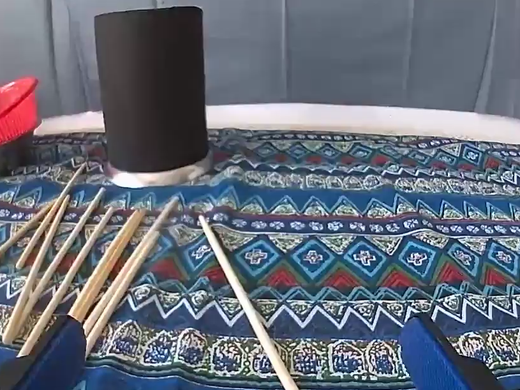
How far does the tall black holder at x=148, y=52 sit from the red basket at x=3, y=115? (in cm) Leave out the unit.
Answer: 18.8
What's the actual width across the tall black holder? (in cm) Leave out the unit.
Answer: 9.9
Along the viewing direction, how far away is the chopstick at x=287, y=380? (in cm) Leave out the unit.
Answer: 16.1
